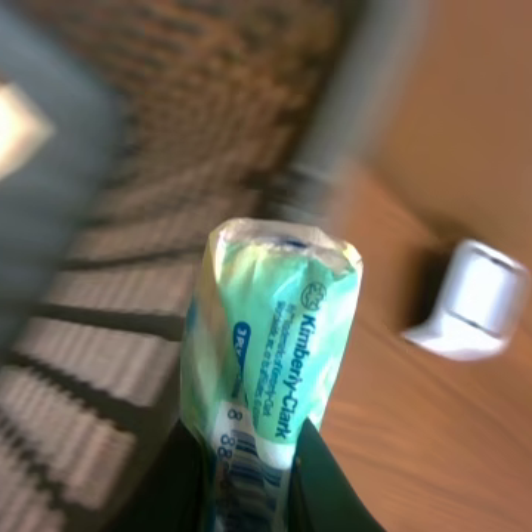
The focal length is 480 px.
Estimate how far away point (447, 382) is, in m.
0.627
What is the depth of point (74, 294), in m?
0.291
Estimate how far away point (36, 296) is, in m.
0.347
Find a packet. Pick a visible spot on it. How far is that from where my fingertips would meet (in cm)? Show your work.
Where the fingertips would meet: at (235, 436), depth ≈ 9.5 cm
Packet: at (271, 316), depth ≈ 7.0 cm
Forward = object depth − fingertip depth = 7.0 − 9.5 = -2.5 cm
Right of the fingertips ≈ 0.5 cm
Down from the fingertips ≈ -2.6 cm
Distance = √(forward² + right² + down²) = √((-2.5)² + 0.5² + (-2.6)²) = 3.6 cm
